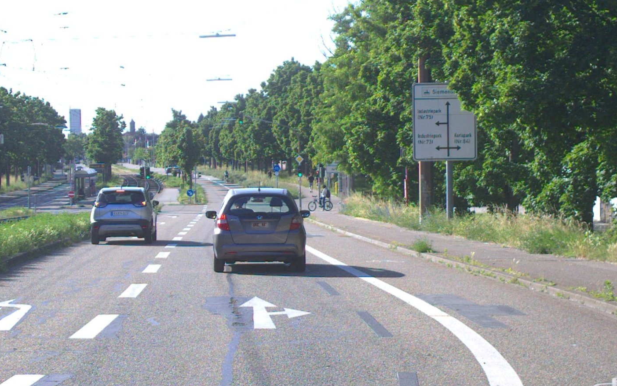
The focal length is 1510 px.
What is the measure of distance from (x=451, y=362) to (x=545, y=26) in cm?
1761

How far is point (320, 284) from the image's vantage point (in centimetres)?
2246

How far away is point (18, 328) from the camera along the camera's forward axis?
16072mm

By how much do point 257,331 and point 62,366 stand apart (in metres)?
3.37

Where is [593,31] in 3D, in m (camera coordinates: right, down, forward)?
(5.61, -3.16, 29.90)

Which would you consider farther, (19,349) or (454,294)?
(454,294)

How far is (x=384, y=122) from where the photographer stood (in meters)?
65.9

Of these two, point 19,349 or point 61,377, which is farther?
point 19,349

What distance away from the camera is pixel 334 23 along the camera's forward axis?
7387 centimetres

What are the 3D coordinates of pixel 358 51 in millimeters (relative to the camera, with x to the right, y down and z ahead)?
(2376, -6756, 72540)

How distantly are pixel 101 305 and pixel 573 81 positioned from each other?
1445 cm

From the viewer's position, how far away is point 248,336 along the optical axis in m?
15.2

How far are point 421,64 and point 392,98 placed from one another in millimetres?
11384

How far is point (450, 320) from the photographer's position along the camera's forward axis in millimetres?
16756

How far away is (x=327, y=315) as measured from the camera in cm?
1751

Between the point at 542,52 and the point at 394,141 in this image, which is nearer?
the point at 542,52

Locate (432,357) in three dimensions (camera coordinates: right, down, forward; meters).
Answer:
(1.10, 1.44, 13.36)

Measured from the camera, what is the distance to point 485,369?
12.6m

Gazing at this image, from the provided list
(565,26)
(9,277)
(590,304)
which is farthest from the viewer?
(565,26)

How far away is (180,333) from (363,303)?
4.11 meters

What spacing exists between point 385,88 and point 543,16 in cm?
3726

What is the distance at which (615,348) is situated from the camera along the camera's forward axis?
1420 centimetres

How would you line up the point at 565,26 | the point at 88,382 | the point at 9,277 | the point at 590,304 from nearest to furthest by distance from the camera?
the point at 88,382, the point at 590,304, the point at 9,277, the point at 565,26
